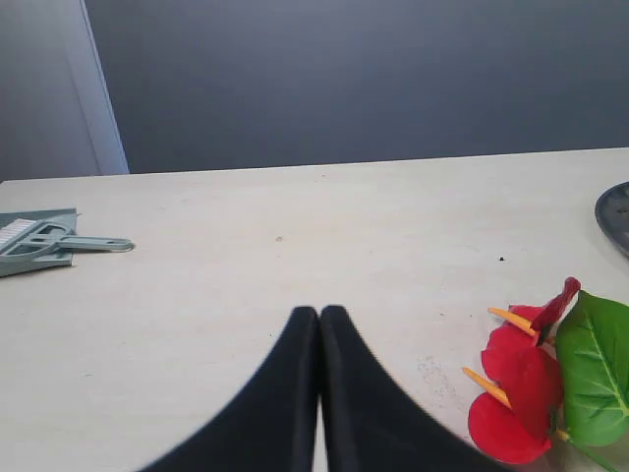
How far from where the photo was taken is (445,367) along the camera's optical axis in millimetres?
357

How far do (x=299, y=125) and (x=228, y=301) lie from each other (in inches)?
25.38

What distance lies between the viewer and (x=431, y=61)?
95.9 cm

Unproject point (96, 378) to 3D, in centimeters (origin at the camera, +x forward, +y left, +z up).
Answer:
(36.4, 16.1, -12.2)

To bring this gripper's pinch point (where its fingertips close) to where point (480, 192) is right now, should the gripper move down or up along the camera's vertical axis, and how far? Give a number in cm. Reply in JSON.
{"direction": "up", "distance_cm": 5.9}

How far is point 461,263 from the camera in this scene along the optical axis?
47.2 centimetres

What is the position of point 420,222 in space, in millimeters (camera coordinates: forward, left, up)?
(543, -121, -10)

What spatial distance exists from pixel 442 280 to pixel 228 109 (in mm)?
686

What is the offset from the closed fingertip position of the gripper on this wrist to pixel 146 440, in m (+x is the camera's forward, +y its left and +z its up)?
(0.195, 0.109, -0.114)

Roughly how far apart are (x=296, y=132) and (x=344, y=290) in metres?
0.639

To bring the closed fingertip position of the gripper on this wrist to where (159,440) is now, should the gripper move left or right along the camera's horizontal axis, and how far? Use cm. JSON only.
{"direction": "left", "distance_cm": 10.0}

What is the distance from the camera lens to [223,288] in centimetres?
45.2

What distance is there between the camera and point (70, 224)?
1.845ft

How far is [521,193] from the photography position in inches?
23.29

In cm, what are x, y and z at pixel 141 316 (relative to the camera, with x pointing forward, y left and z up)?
(42.4, 14.9, -8.9)

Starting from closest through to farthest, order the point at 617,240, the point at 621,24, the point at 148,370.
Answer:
the point at 148,370 < the point at 617,240 < the point at 621,24

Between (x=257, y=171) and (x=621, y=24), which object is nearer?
(x=257, y=171)

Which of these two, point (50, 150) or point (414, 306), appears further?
point (50, 150)

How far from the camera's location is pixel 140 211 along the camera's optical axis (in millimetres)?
596

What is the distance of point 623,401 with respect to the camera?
0.880 ft

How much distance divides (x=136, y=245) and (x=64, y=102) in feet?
1.950

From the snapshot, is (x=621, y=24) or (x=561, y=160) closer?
(x=561, y=160)

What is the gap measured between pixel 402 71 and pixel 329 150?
0.222 meters

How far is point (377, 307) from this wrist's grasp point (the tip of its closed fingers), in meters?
0.308

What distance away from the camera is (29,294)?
1.501 ft

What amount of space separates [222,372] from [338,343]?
292 mm

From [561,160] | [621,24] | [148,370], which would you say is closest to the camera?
[148,370]
